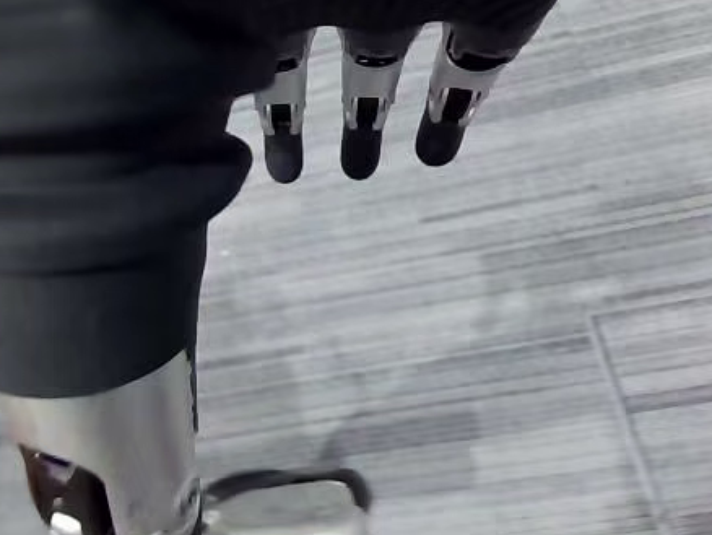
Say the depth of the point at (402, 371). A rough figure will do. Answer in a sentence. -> The range from the camera to the point at (402, 371) is 22 in.
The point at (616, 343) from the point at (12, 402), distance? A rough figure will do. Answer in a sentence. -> A string stretched from the point at (616, 343) to the point at (12, 402) would measure 24 in.
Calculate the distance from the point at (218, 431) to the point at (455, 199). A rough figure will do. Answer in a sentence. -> The 3D distance between the point at (218, 431) and the point at (455, 199) comes to 16 in.
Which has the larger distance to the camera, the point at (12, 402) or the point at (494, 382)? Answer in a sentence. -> Measured from the camera, the farther of the point at (12, 402) and the point at (494, 382) is the point at (494, 382).
